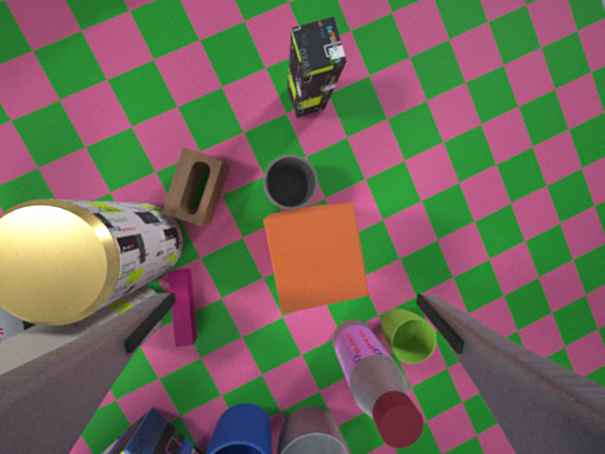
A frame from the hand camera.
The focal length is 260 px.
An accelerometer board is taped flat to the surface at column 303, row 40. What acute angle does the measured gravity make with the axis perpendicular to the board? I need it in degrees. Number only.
0
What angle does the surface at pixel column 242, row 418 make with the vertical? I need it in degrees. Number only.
4
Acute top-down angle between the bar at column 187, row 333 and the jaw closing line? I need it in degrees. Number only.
86
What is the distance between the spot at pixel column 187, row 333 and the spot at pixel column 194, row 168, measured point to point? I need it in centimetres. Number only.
15.7
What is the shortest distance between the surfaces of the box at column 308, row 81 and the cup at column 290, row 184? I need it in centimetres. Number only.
4.6
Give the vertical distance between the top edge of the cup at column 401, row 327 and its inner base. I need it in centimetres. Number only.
2.9
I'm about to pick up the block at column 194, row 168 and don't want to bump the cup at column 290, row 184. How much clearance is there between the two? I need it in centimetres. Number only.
3.9
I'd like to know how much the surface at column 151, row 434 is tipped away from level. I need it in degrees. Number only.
90
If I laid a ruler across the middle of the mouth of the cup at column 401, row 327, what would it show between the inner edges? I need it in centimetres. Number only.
4.3
